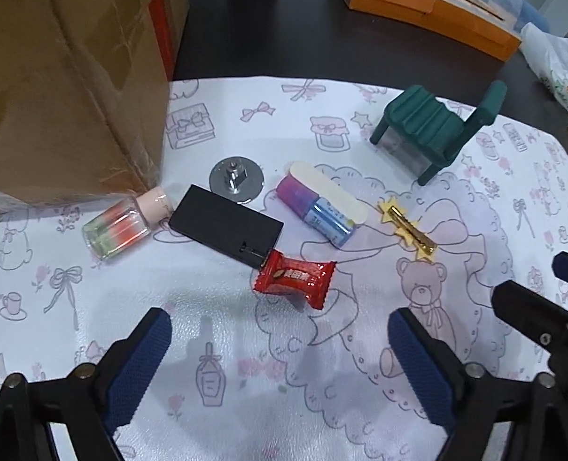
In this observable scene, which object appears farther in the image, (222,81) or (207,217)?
(222,81)

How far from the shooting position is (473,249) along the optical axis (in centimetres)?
19.4

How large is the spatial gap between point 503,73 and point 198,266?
0.52 m

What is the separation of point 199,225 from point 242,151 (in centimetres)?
6.5

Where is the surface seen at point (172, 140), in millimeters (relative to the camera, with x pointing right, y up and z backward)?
(-83, 67, -196)

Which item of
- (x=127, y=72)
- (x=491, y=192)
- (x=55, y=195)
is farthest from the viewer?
(x=491, y=192)

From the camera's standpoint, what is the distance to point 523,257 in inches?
7.81

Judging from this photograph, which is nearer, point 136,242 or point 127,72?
point 127,72

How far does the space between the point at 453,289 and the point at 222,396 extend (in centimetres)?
17.0

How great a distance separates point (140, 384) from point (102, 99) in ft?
0.37

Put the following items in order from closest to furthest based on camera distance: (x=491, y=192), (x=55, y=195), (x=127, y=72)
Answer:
1. (x=127, y=72)
2. (x=55, y=195)
3. (x=491, y=192)

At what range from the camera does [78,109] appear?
8.9cm

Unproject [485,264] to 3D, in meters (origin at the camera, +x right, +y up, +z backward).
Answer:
(0.162, -0.027, -0.191)

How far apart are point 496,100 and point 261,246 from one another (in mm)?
173

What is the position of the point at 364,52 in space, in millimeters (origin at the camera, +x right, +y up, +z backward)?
(89, 195, -264)

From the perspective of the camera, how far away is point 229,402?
142 millimetres

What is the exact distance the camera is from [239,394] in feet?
0.47

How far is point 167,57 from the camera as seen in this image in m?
0.19

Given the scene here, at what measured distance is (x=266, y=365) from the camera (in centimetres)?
15.2

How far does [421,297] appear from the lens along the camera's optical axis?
0.18m

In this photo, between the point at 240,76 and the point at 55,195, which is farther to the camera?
the point at 240,76

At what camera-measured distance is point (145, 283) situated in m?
0.16

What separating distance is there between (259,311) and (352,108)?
180 millimetres
